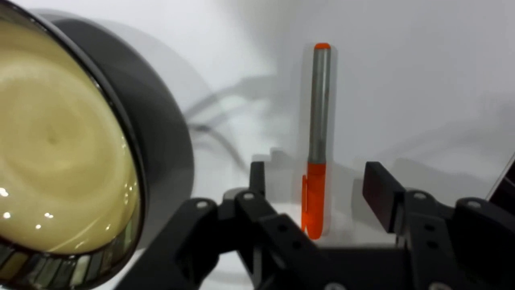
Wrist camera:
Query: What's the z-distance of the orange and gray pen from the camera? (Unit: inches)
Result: 8.1 inches.
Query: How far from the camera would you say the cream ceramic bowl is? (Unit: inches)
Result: 9.2 inches.
